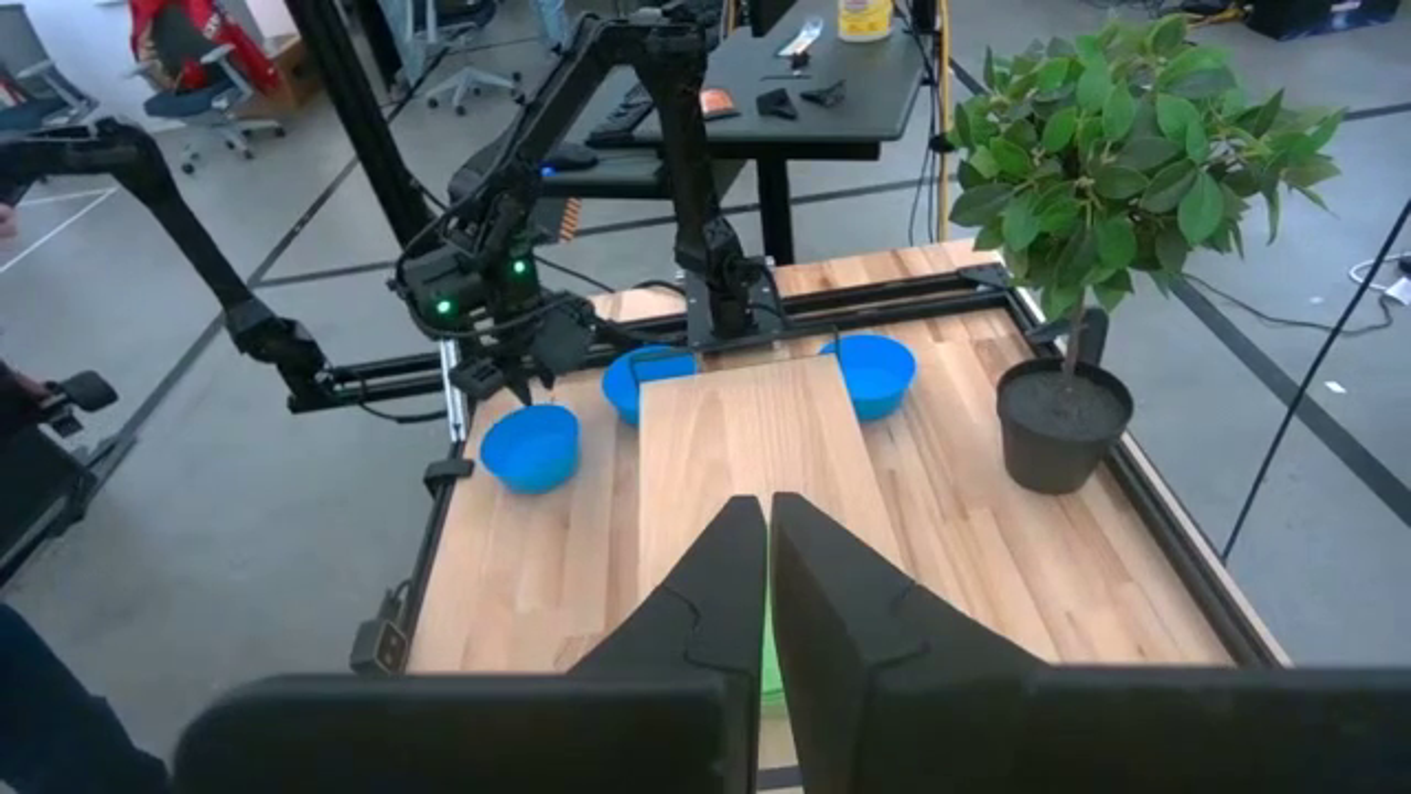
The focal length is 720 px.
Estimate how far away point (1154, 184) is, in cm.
43.5
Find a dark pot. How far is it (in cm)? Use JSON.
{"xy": [1065, 417], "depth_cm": 68.0}
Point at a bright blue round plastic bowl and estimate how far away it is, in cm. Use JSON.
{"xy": [874, 360], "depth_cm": 85.4}
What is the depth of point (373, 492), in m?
2.063
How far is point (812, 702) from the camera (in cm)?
8.1
